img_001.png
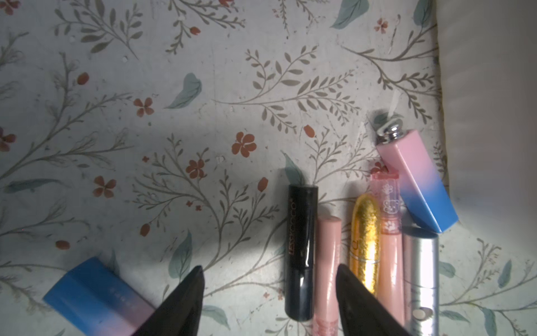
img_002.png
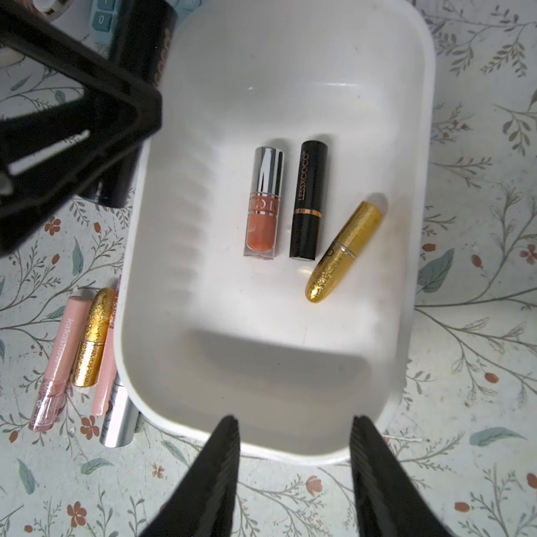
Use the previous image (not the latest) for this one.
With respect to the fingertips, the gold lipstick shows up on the right side of the frame.
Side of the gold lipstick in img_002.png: left.
